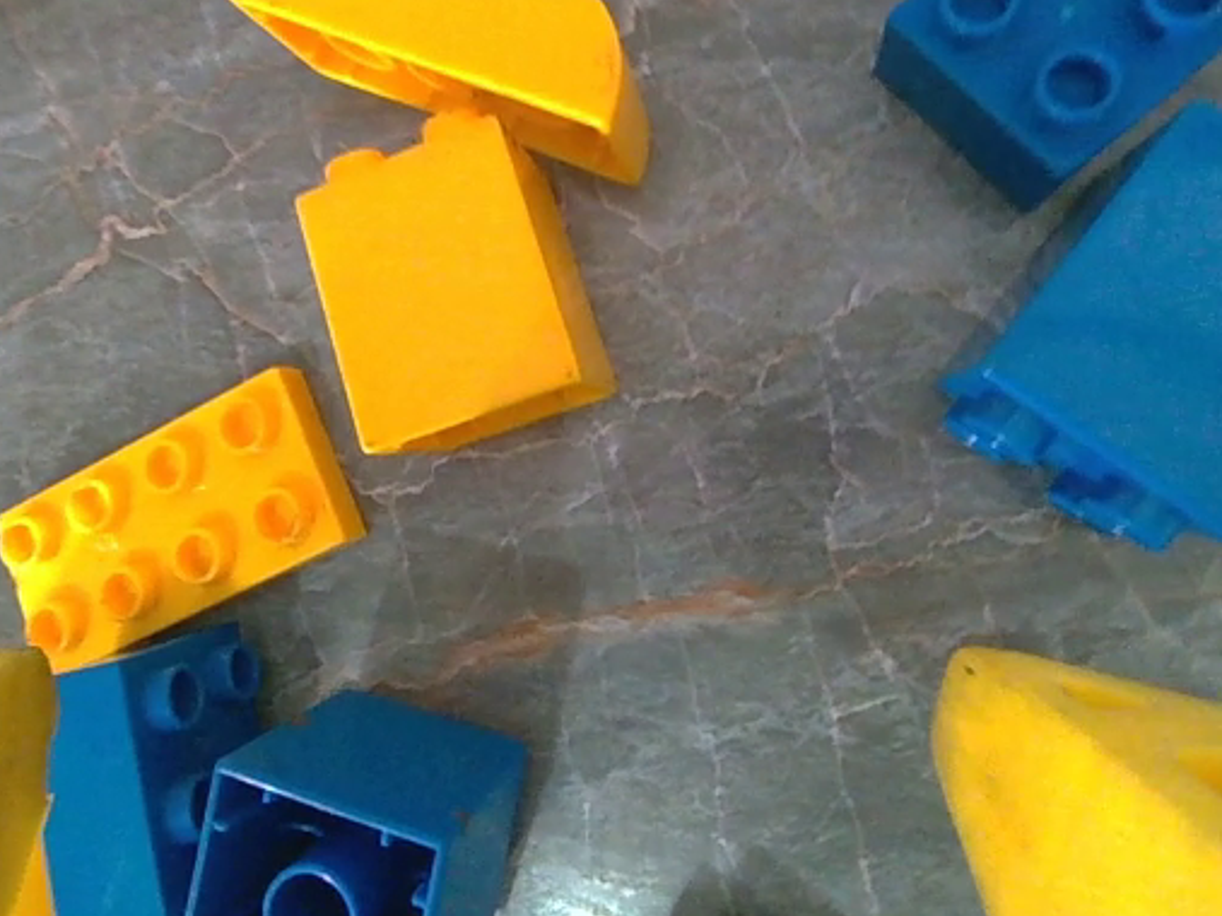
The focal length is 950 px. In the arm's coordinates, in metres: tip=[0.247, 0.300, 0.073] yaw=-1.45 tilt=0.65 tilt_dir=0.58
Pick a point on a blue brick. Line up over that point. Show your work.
Blue brick: at (1119, 379)
Spot straight below the gripper: (613, 608)
Gap right in the image ≈ 0.062 m
Gap up in the image ≈ 0.032 m
Image right, in the arm's axes = (cos(yaw), sin(yaw)) = (cos(-1.45), sin(-1.45)) = (0.121, -0.993)
Image up, in the arm's axes = (-sin(yaw), cos(yaw)) = (0.993, 0.121)
Move = gap right · image right + gap up · image up = 0.062 · (0.121, -0.993) + 0.032 · (0.993, 0.121) = (0.039, -0.058) m
Goal = tip + move = (0.247, 0.300) + (0.039, -0.058) = (0.286, 0.242) m
Distance to move = √(0.039² + (-0.058)²) = 0.070 m
Already lined up (within 0.02 m)? 0.070 ≥ 0.02, so no
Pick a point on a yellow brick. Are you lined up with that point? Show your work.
Yellow brick: at (230, 495)
Spot straight below the gripper: (613, 608)
Gap right in the image ≈ -0.062 m
Gap up in the image ≈ 0.017 m
Image right, in the arm's axes = (cos(yaw), sin(yaw)) = (cos(-1.45), sin(-1.45)) = (0.121, -0.993)
Image up, in the arm's axes = (-sin(yaw), cos(yaw)) = (0.993, 0.121)
Move = gap right · image right + gap up · image up = -0.062 · (0.121, -0.993) + 0.017 · (0.993, 0.121) = (0.009, 0.064) m
Goal = tip + move = (0.247, 0.300) + (0.009, 0.064) = (0.256, 0.364) m
Distance to move = √(0.009² + 0.064²) = 0.065 m
Lined up (within 0.02 m)? 0.065 ≥ 0.02, so no
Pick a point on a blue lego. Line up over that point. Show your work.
Blue lego: at (1081, 6)
Spot straight below the gripper: (613, 608)
Gap right in the image ≈ 0.065 m
Gap up in the image ≈ 0.080 m
Image right, in the arm's axes = (cos(yaw), sin(yaw)) = (cos(-1.45), sin(-1.45)) = (0.121, -0.993)
Image up, in the arm's axes = (-sin(yaw), cos(yaw)) = (0.993, 0.121)
Move = gap right · image right + gap up · image up = 0.065 · (0.121, -0.993) + 0.080 · (0.993, 0.121) = (0.087, -0.055) m
Goal = tip + move = (0.247, 0.300) + (0.087, -0.055) = (0.334, 0.245) m
Distance to move = √(0.087² + (-0.055)²) = 0.103 m
Already lined up (within 0.02 m)? 0.103 ≥ 0.02, so no
